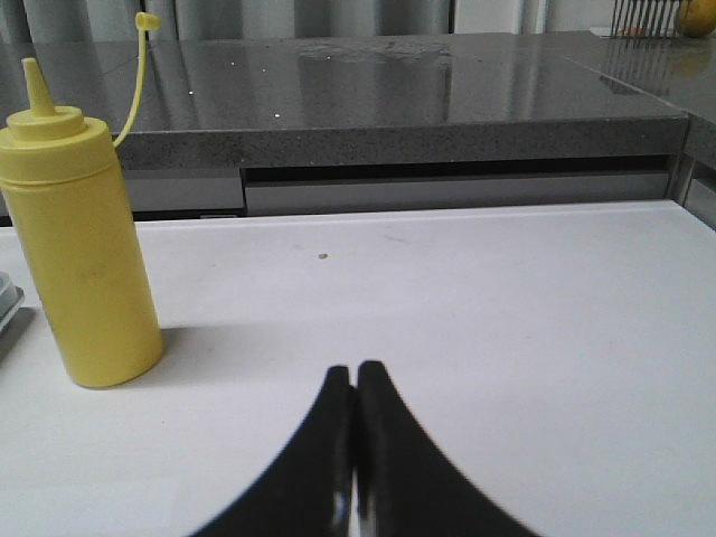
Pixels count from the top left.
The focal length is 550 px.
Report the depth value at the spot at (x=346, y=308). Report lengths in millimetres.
About 440 mm.
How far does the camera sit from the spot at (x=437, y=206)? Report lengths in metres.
About 0.601 m from the camera.
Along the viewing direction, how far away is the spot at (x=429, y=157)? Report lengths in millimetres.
Depth: 555 mm.
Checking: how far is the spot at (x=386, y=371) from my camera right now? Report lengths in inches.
Looks like 4.3 in.
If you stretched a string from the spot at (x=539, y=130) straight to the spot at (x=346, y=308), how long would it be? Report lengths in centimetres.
Just about 27.4 cm.
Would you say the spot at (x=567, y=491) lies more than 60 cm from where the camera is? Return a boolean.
False
